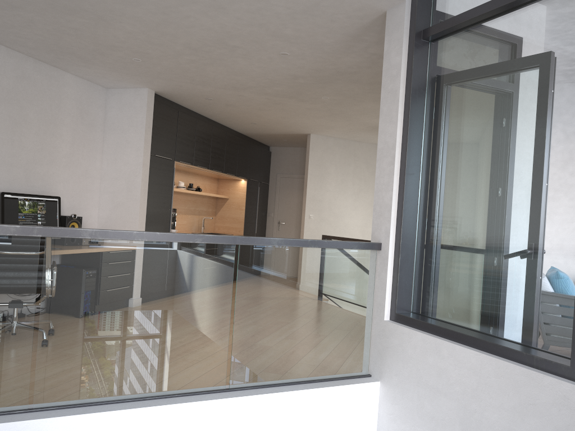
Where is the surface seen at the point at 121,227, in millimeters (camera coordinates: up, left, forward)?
(-143, 2070, 6192)

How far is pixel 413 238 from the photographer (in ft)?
10.7

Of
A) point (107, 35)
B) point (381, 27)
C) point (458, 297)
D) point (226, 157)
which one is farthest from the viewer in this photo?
point (226, 157)

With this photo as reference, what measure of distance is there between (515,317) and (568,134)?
95 cm

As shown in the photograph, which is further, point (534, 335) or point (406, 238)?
point (406, 238)

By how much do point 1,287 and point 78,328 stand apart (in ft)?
1.32

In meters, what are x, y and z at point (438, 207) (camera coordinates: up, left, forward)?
(0.05, -0.94, 3.12)

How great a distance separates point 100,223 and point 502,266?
5.04 m

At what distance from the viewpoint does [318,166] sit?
867cm

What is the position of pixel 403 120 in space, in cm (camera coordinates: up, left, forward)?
(63, -76, 327)

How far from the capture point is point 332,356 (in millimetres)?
3195

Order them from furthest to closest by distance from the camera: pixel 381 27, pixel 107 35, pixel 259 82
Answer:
pixel 259 82, pixel 107 35, pixel 381 27

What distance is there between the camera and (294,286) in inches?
120

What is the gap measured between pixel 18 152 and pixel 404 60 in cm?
397

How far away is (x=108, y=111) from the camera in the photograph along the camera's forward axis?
6293mm

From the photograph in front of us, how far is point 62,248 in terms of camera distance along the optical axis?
2.45 metres

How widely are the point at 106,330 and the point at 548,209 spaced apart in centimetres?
230

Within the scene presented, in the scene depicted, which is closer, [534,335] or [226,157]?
[534,335]

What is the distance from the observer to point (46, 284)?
7.96 feet

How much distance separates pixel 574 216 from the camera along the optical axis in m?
2.33

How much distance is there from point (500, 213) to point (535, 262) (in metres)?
0.33

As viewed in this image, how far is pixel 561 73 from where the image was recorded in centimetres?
244
